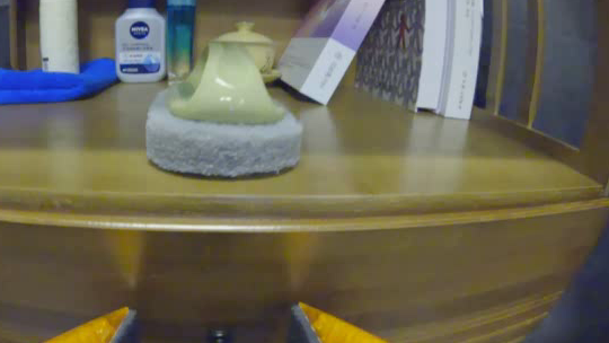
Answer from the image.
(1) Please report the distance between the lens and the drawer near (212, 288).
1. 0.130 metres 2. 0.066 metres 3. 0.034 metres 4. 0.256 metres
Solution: 1
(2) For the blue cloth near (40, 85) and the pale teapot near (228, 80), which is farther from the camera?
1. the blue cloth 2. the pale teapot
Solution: 1
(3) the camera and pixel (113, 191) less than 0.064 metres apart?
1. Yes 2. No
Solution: 2
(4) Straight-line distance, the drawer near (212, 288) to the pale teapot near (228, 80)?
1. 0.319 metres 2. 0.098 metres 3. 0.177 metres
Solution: 2
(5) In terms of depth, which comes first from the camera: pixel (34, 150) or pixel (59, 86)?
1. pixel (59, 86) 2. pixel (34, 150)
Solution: 2
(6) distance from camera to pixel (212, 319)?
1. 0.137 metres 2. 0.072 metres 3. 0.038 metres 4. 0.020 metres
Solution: 1
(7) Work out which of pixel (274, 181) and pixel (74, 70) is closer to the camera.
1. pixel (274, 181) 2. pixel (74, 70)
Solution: 1
